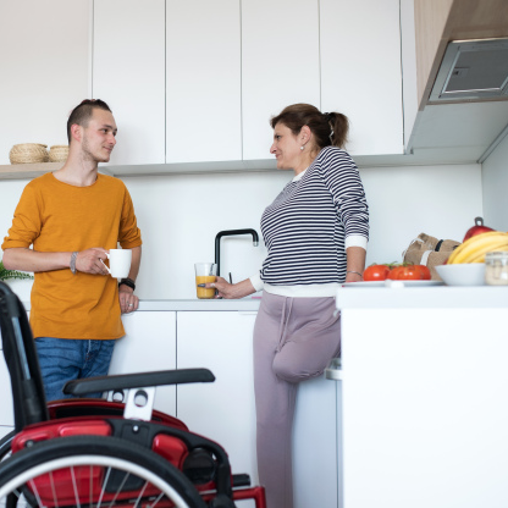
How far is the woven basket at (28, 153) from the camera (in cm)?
294.5
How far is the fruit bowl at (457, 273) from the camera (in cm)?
107.0
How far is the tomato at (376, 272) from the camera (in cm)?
123.0
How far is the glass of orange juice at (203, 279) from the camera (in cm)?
254.3
